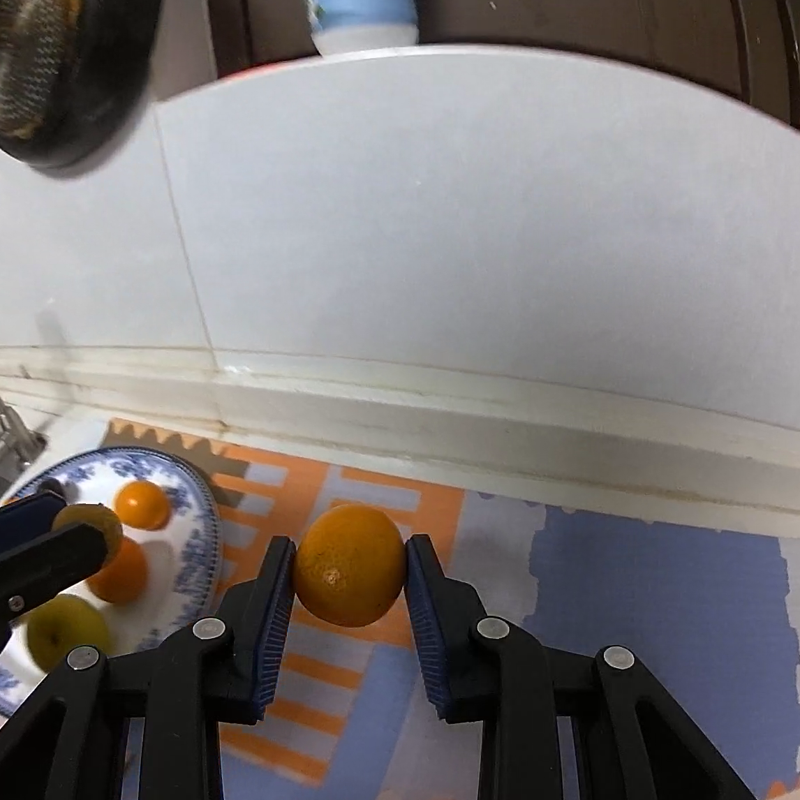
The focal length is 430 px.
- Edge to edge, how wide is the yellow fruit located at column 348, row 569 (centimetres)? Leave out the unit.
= 2.9
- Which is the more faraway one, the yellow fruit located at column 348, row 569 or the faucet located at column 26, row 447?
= faucet
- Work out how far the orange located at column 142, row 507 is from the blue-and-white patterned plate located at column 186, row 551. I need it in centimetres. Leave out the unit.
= 4.1
